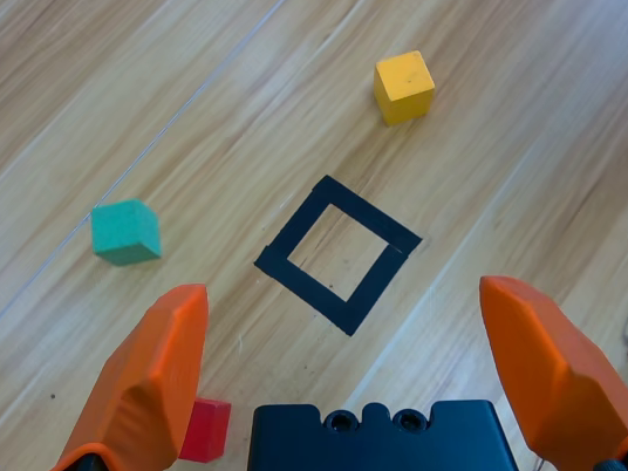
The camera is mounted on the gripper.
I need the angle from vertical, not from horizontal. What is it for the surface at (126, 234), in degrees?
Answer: 89
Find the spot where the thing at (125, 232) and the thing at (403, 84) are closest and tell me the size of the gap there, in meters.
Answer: 0.21
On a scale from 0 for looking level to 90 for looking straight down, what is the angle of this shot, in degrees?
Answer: 70
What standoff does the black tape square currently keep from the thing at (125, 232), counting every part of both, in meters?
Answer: 0.08
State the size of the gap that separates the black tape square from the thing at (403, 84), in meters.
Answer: 0.07
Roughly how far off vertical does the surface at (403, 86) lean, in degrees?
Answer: 89
